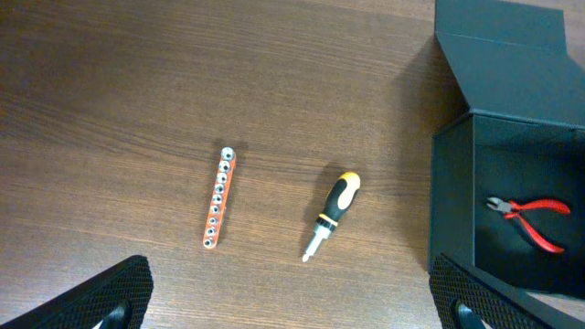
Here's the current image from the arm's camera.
<question>How much more must the gripper move forward for its fingers to be level with the pliers in cm?</question>
<answer>24.5 cm</answer>
<question>Could you tell me how far to the left or right the screwdriver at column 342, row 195 is from the fingers in cm?</question>
<answer>5.7 cm right</answer>
<question>quick check: the pliers left or right of the tool tip</question>
<answer>right</answer>
<question>Approach-axis distance from fingertips to the screwdriver, please. (in cm)</question>
<answer>22.5 cm</answer>
